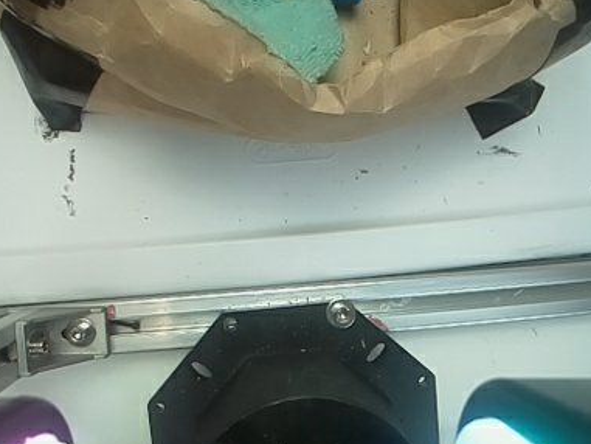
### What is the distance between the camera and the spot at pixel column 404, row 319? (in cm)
29.3

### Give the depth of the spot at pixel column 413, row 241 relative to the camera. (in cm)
29.5

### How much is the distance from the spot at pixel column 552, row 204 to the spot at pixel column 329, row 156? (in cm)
13.5

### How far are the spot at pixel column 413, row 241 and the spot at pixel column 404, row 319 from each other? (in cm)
4.4

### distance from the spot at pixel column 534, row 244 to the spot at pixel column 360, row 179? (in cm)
10.8

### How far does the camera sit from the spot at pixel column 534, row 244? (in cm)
30.3

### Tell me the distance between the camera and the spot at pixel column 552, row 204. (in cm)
30.7

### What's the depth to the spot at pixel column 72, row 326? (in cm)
26.9

